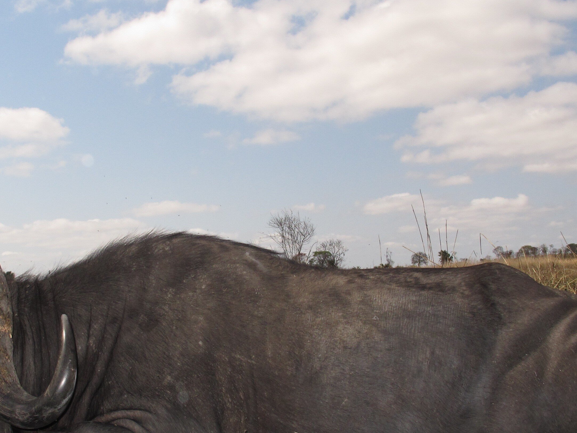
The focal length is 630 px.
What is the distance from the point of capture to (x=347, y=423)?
12.2 feet

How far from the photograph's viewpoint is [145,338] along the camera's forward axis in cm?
386

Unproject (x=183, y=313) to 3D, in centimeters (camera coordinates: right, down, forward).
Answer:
(-67, 62, 390)

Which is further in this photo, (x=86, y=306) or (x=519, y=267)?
(x=519, y=267)

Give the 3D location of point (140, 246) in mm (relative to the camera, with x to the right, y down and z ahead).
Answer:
(-1034, 207, 4274)

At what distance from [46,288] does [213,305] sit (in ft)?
4.11

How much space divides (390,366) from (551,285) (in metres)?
6.41

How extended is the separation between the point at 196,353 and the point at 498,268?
211 cm

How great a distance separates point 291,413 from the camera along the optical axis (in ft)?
12.3

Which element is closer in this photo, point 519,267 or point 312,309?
point 312,309

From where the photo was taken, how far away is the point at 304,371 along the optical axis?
378 cm

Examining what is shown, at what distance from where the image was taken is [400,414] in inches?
148

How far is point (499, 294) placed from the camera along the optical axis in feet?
13.6

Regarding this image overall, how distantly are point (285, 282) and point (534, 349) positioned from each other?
1564 mm

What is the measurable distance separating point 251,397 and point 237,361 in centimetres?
24

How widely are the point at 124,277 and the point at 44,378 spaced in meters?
0.84

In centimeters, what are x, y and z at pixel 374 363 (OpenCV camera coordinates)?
(52, 89, 380)

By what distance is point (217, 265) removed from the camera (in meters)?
4.14

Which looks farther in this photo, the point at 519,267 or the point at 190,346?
the point at 519,267

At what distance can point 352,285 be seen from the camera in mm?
4106

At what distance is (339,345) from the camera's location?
3823 millimetres
